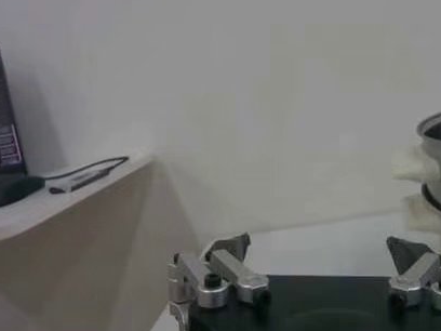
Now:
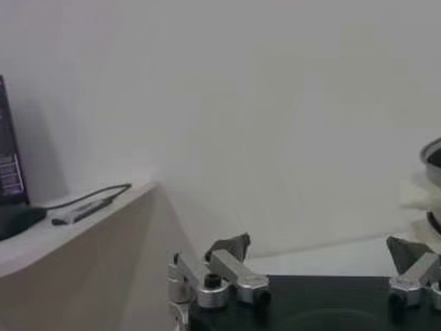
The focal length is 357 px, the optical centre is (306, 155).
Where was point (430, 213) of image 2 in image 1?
[424, 186]
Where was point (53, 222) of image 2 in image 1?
[51, 190]
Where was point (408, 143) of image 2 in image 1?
[406, 122]
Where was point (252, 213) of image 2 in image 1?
[249, 189]
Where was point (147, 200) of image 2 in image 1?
[145, 173]
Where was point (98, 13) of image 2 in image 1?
out of view
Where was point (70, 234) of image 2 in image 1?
[68, 202]
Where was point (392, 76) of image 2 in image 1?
[393, 53]
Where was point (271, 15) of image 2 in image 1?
out of view
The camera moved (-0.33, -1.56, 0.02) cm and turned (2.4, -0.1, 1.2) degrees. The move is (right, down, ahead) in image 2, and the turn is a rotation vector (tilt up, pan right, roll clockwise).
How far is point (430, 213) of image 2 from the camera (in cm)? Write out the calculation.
In image 1: (424, 186)
Lens distortion: small
With the camera's turn undone = (424, 186) rotated by (-2.4, 0.1, -1.2) degrees = (426, 199)
Disparity in y = 199 - 213 = -14 px
Pixels from centre = 199 - 155 = 44 px
Depth = (focal length * move down - pixels from centre * move ahead) / disparity = (357 * (-1.56) - 44 * 0.02) / (-14) = (-556.92 - 0.88) / (-14) = -557.8 / (-14) = 39.8 cm
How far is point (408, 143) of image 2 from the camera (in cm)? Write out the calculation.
In image 1: (406, 122)
Lens distortion: small
With the camera's turn undone = (406, 122) rotated by (-2.4, 0.1, -1.2) degrees = (406, 135)
Disparity in y = 135 - 143 = -8 px, too small to triangulate
Depth by eye ≈ 66.7 cm
